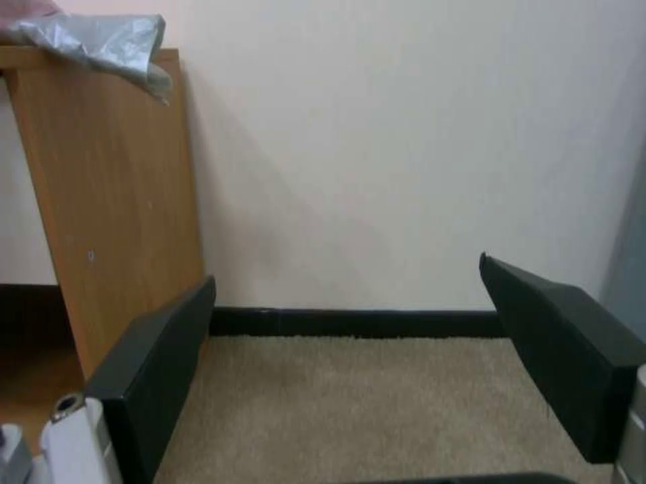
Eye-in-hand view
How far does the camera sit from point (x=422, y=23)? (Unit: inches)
21.4 inches
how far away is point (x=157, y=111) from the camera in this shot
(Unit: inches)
19.0 inches
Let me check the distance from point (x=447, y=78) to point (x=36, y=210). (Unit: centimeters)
58.5 centimeters
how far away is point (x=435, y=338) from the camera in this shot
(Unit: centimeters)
73.0 centimeters
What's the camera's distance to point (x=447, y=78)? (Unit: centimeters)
57.1 centimeters
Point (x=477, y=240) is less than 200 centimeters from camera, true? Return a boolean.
true
